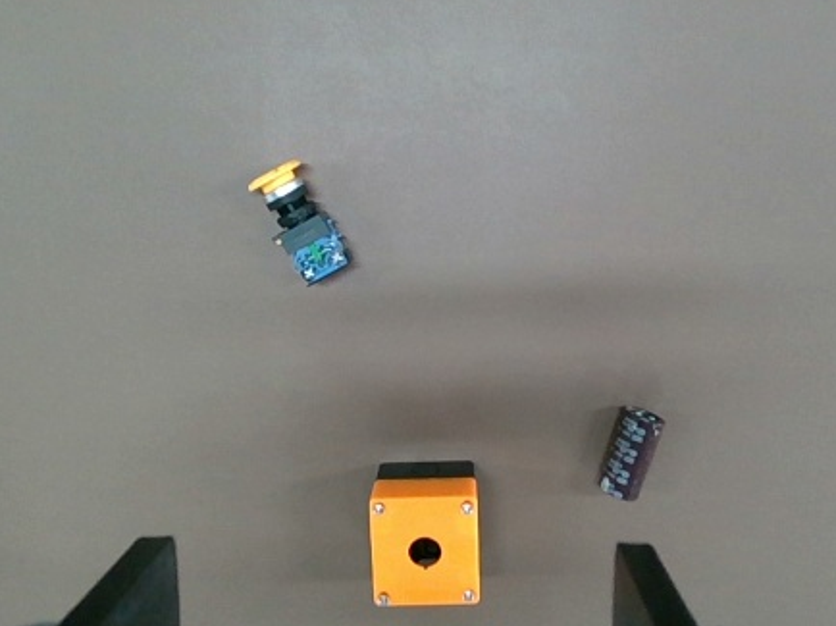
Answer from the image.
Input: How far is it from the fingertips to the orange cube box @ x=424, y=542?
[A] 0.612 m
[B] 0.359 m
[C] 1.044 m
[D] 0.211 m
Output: B
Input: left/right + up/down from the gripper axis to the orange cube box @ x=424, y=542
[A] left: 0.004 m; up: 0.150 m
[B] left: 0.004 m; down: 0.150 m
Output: B
